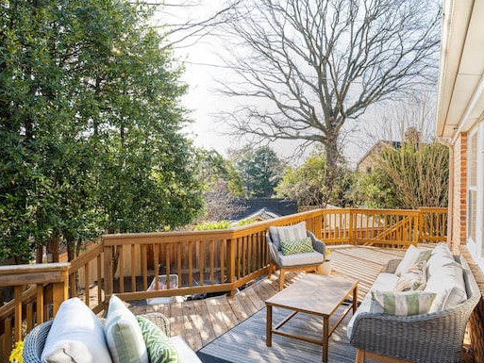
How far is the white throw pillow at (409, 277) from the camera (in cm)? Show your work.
Edge pixels: (395, 284), (425, 284)
Actual span ≈ 26.5 cm
Span in pixels = 425 - 395 = 30 px
Focal length ≈ 330 px
Distance = focal length × actual span / span in pixels = 330 × 26.5 / 30 = 291.5 cm
